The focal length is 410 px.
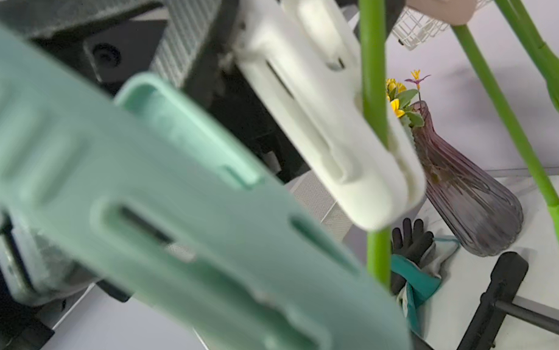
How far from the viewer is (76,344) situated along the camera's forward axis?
74.5cm

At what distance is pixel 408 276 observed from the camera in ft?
2.020

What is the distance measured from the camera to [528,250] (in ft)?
1.615

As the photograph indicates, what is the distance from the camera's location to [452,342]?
20.46 inches

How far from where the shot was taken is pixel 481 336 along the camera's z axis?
1.517 feet

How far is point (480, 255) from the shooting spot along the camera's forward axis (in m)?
0.561

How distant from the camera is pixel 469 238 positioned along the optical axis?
54.9 centimetres

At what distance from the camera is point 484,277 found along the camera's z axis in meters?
0.537

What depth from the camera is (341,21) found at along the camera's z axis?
89 millimetres
